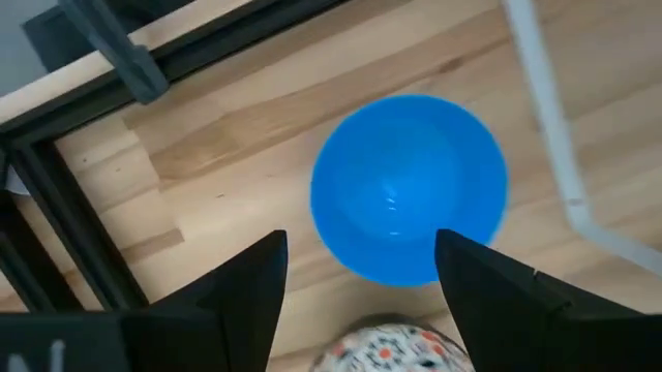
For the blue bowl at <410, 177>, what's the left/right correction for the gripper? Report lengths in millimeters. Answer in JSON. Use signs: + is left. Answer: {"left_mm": -44}
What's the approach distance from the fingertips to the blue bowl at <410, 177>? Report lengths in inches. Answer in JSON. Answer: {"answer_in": 5.1}
